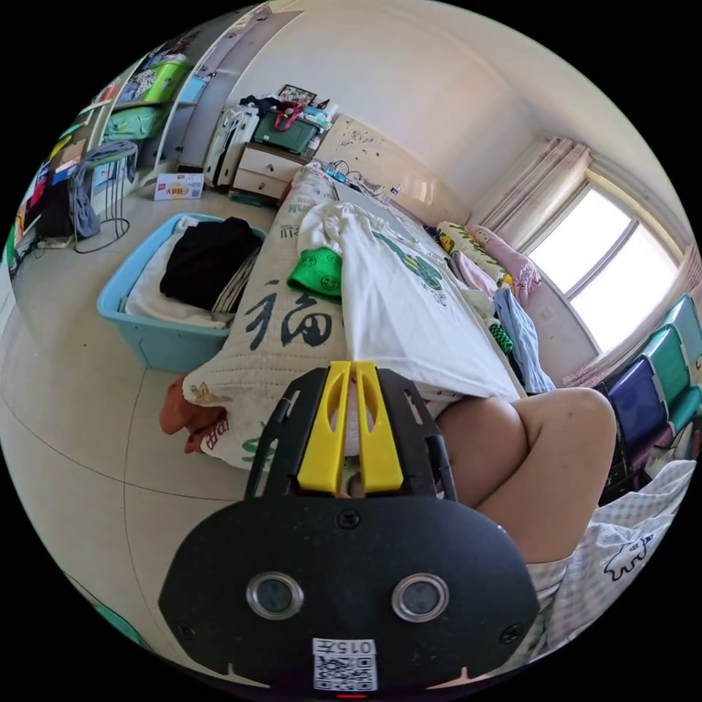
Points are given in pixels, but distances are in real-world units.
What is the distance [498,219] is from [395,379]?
8.974 ft

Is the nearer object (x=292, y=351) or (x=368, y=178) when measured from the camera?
(x=292, y=351)

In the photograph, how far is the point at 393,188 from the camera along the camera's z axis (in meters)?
1.511

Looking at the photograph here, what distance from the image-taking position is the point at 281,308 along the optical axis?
217mm

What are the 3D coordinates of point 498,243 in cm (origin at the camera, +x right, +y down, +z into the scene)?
(129.2, -102.5, 141.0)

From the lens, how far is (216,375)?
0.610 feet

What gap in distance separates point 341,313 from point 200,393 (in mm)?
189

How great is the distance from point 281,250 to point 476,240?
2.066 meters

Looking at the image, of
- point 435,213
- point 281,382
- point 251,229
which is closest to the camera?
point 281,382

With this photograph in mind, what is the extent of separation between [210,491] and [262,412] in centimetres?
44.0

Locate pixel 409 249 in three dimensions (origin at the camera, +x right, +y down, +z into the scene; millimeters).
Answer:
(200, -391, 675)

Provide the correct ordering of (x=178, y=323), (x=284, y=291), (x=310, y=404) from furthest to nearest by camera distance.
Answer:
(x=178, y=323) > (x=284, y=291) > (x=310, y=404)

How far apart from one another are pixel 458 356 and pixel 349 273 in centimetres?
21.7

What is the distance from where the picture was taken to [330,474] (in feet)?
0.205

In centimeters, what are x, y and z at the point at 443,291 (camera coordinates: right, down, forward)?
(25.9, -19.1, 55.0)

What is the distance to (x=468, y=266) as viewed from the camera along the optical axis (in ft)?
3.035

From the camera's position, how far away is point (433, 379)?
0.236 metres

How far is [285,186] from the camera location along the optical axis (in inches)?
49.55

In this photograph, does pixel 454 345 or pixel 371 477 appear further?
pixel 454 345

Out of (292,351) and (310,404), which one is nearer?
(310,404)

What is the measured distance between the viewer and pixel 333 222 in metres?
0.424

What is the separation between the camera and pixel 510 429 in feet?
0.919

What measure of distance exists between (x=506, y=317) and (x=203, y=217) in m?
1.151
